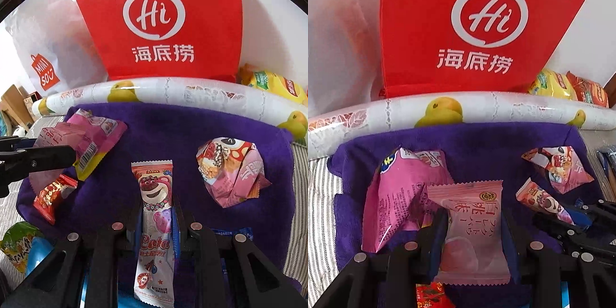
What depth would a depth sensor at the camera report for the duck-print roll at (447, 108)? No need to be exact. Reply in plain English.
The duck-print roll at (447, 108) sits about 183 millimetres away.
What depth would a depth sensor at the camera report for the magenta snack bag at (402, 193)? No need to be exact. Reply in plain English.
The magenta snack bag at (402, 193) sits about 124 millimetres away.
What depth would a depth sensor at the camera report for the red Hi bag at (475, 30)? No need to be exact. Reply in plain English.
The red Hi bag at (475, 30) sits about 153 millimetres away.
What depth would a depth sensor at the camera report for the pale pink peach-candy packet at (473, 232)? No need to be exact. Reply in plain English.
The pale pink peach-candy packet at (473, 232) sits about 100 millimetres away.
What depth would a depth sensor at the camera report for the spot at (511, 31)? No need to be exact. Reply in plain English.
The spot at (511, 31) sits about 157 millimetres away.
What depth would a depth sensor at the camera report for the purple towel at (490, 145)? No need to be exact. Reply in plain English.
The purple towel at (490, 145) sits about 228 millimetres away.
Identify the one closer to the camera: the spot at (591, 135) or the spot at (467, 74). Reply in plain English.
The closer one is the spot at (467, 74).
